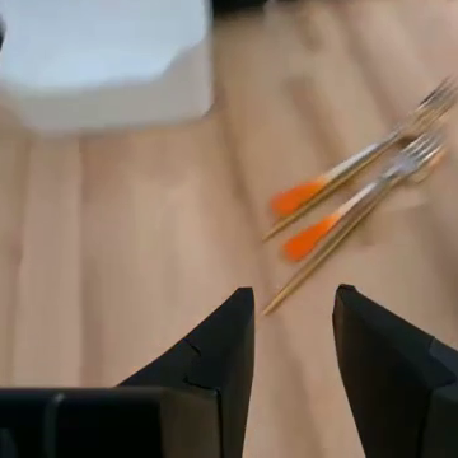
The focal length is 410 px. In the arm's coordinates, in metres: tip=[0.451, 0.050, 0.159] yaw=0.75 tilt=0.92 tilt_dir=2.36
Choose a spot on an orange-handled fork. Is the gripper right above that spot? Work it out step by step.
Orange-handled fork: at (291, 202)
Spot straight below the gripper: (291, 407)
Offset right in the picture ≈ 0.007 m
Offset up in the picture ≈ 0.152 m
Picture right, in the arm's axes = (cos(yaw), sin(yaw)) = (cos(0.75), sin(0.75)) = (0.732, 0.682)
Picture up, in the arm's axes = (-sin(yaw), cos(yaw)) = (-0.682, 0.732)
Move = offset right * picture right + offset up * picture up = 0.007 * (0.732, 0.682) + 0.152 * (-0.682, 0.732) = (-0.099, 0.116) m
Goal = tip + move = (0.451, 0.050) + (-0.099, 0.116) = (0.352, 0.166) m
Distance to move = sqrt((-0.099)^2 + 0.116^2) = 0.153 m
Lined up (within 0.02 m)? 0.153 >= 0.02, so no
